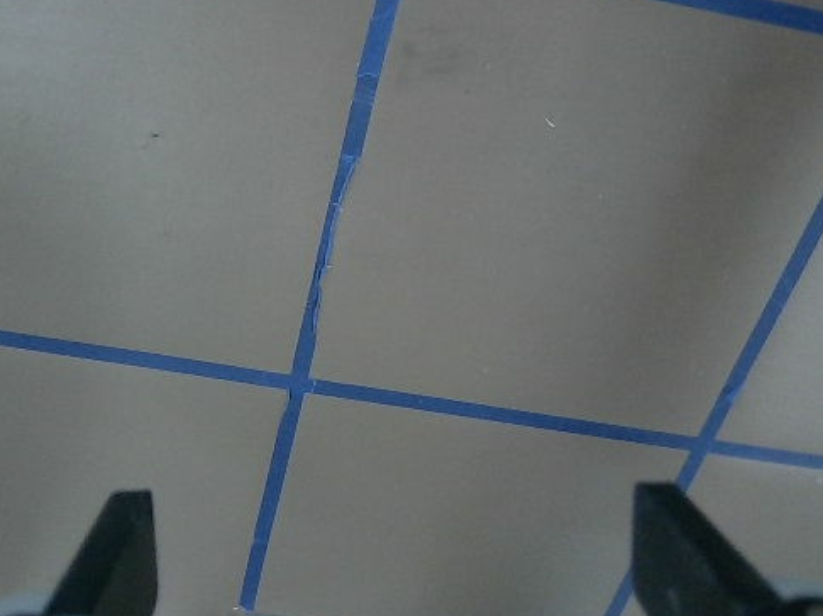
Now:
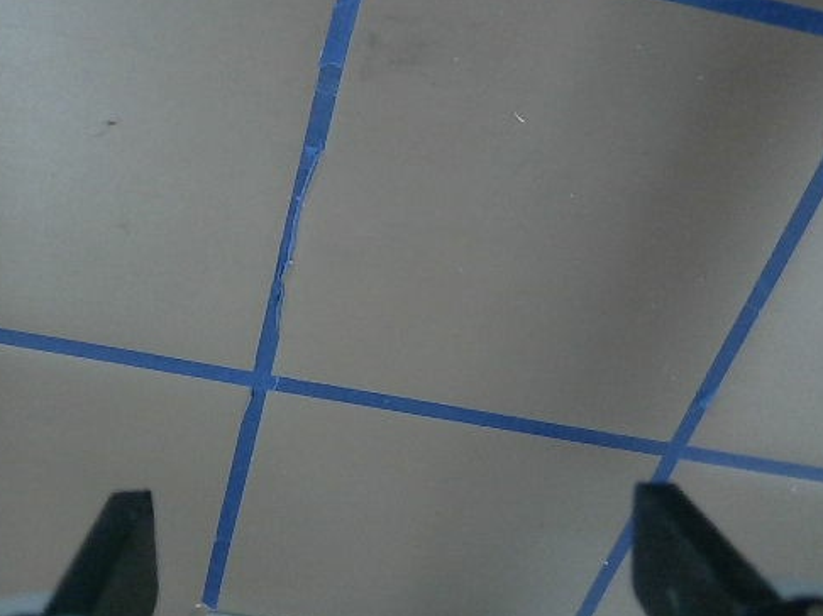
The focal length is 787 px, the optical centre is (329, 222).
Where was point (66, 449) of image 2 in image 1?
[108, 455]
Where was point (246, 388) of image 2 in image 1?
[284, 391]
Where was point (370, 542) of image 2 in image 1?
[404, 541]
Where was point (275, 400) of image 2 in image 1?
[312, 402]
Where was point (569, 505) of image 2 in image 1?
[600, 501]
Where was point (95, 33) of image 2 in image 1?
[141, 48]
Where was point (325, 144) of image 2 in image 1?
[362, 152]
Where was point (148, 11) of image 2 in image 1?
[192, 26]
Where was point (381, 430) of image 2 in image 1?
[416, 430]
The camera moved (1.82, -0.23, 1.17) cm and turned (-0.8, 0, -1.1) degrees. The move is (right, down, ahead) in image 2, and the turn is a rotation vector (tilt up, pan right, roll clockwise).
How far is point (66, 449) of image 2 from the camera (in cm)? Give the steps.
In image 1: (108, 455)
Lens distortion: small
Without the rotation = (108, 455) rotated by (0.8, 0, 1.1) degrees = (105, 439)
Disparity in x = 105 − 66 = 39 px
Pixels from centre = 105 − 329 = -224 px
Depth = (focal length × move right − pixels from centre × move ahead) / disparity = (787 × 1.82 − (-224) × 1.17) / 39 = (1432.34 − (-262.08)) / 39 = 1694.42 / 39 = 43.4 cm
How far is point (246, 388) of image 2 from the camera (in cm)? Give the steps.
In image 1: (284, 391)
Lens distortion: small
Without the rotation = (284, 391) rotated by (0.8, 0, 1.1) degrees = (281, 379)
Disparity in x = 281 − 246 = 35 px
Pixels from centre = 281 − 329 = -48 px
Depth = (focal length × move right − pixels from centre × move ahead) / disparity = (787 × 1.82 − (-48) × 1.17) / 35 = (1432.34 − (-56.16)) / 35 = 1488.5 / 35 = 42.5 cm
